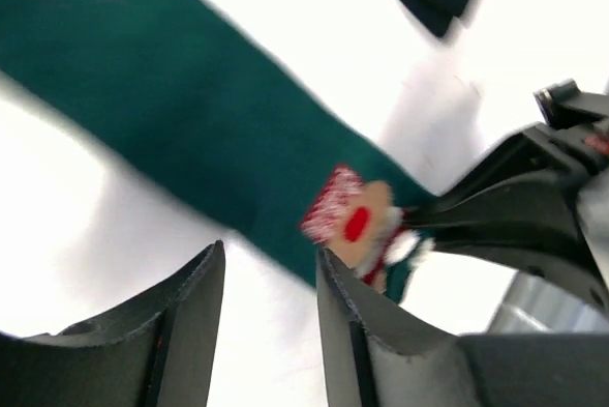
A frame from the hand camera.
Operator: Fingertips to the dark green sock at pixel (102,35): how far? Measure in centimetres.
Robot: approx. 11.5 centimetres
